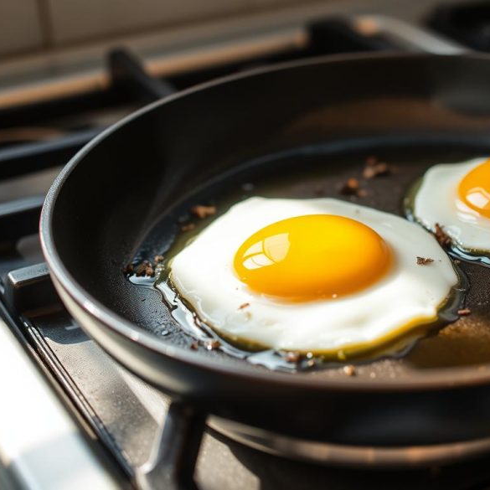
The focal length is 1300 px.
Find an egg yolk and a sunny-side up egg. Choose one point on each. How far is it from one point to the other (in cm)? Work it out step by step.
Egg yolk: at (312, 257), depth ~ 47.3 cm
Sunny-side up egg: at (312, 277), depth ~ 46.8 cm
Offset across the image ~ 0.7 cm
Depth offset = 47.3 - 46.8 = 0.5 cm
Straight-line distance = sqrt(offset across the image**2 + depth offset**2) = sqrt(0.7**2 + 0.5**2) = 0.9 cm
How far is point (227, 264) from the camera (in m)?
0.486
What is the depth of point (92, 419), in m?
0.430
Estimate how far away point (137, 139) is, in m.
0.533
